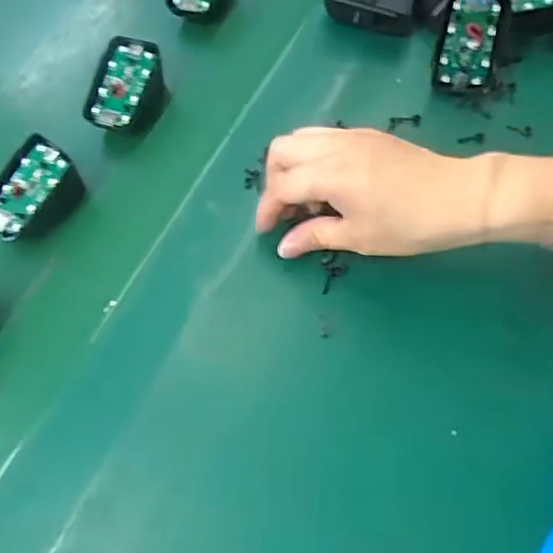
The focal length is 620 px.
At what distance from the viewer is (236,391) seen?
0.359m

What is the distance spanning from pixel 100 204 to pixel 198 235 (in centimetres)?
9.1

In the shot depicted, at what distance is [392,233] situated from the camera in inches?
12.92

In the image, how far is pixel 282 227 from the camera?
1.296 feet

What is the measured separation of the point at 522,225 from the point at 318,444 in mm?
159

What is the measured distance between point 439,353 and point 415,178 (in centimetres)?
10.6

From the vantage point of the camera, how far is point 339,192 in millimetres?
326

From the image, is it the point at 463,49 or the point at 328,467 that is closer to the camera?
the point at 328,467

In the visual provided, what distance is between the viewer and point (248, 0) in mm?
545

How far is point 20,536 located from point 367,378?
20.5cm

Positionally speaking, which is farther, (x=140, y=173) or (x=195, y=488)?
(x=140, y=173)

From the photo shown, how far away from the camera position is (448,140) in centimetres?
43.1

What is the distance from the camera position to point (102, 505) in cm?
33.7

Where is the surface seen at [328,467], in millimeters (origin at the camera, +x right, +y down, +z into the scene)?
(28, 102, 345)

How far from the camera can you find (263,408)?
14.05 inches

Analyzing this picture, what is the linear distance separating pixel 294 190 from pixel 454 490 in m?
0.177

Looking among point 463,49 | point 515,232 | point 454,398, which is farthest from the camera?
point 463,49

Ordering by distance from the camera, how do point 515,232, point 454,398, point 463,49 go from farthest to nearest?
1. point 463,49
2. point 454,398
3. point 515,232

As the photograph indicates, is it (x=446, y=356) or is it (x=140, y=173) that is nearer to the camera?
(x=446, y=356)

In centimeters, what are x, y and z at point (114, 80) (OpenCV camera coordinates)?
(-11.9, -14.5, 44.1)

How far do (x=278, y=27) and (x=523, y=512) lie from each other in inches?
17.31

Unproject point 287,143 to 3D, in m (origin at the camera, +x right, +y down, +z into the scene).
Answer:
(0.006, -0.079, 0.362)

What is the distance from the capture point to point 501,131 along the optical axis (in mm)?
434
